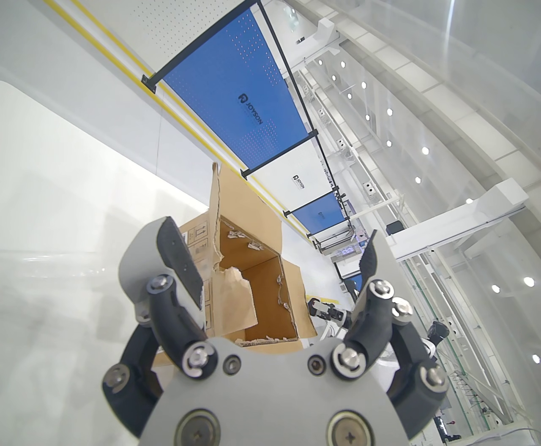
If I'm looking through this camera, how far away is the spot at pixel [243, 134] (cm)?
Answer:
239.3 cm
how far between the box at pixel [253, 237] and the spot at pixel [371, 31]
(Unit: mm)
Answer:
11506 mm
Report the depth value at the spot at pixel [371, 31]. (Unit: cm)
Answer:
777.7 cm
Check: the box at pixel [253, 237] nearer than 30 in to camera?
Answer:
yes
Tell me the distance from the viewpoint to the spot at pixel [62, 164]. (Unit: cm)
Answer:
32.6 cm
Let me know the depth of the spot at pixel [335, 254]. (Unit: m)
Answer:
6.733 m
